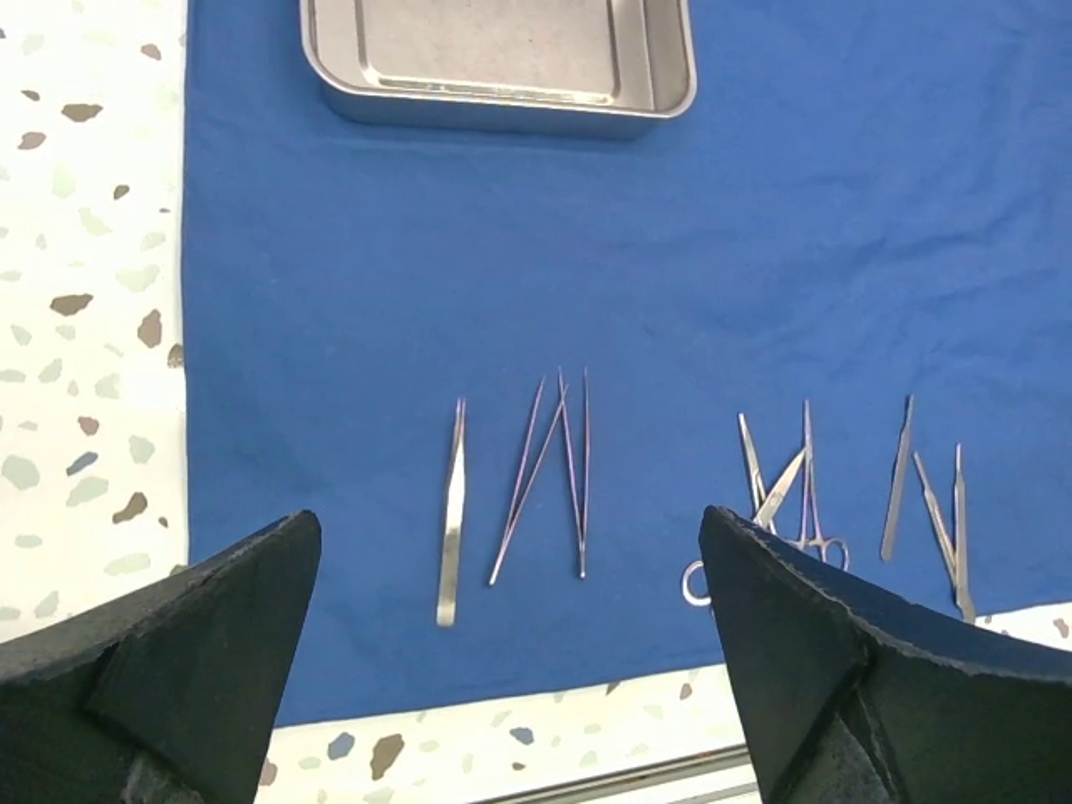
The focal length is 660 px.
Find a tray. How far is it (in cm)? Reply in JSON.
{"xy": [590, 67], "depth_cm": 44.4}
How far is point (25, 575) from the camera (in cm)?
32.5
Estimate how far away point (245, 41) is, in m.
0.377
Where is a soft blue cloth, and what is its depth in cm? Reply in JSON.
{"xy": [843, 235], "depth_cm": 49.2}
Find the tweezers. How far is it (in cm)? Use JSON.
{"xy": [456, 476], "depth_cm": 38.5}
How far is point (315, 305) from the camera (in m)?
0.374
